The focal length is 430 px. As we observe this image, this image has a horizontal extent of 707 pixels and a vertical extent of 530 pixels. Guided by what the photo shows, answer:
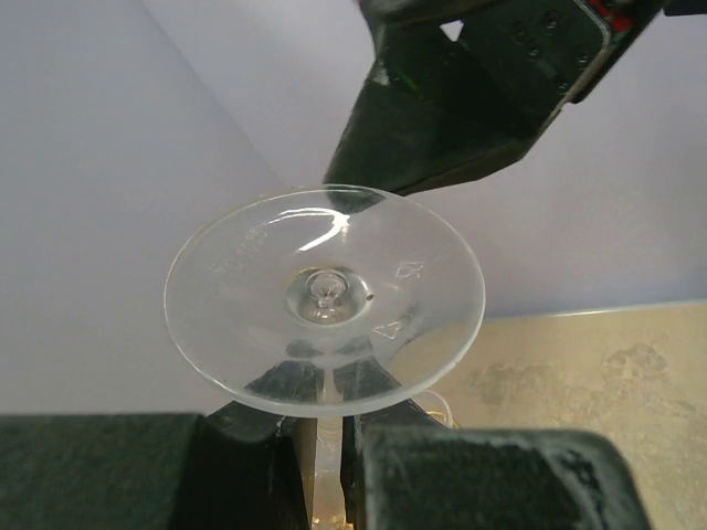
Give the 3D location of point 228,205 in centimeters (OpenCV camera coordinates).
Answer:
(-24.0, -11.5, 78.6)

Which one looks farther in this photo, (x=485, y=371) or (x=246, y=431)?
(x=485, y=371)

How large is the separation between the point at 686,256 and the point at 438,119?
66.0 centimetres

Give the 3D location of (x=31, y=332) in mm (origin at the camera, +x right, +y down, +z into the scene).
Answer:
(-421, 82, 545)

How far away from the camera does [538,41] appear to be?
0.132m

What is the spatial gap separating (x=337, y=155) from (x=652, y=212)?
0.632m

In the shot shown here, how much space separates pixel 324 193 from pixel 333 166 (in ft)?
0.038

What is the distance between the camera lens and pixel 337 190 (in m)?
0.118

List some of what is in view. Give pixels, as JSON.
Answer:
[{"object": "wine glass", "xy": [323, 298]}]

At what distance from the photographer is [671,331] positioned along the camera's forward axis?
60.9 centimetres

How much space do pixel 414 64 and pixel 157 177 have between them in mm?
659

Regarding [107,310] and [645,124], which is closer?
[645,124]

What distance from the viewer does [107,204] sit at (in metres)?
0.634

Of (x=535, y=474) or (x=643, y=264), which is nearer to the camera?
(x=535, y=474)

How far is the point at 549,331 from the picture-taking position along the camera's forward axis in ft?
2.408

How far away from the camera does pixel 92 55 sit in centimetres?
64.9

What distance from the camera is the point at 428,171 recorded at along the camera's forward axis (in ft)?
0.426

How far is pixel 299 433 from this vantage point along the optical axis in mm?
71
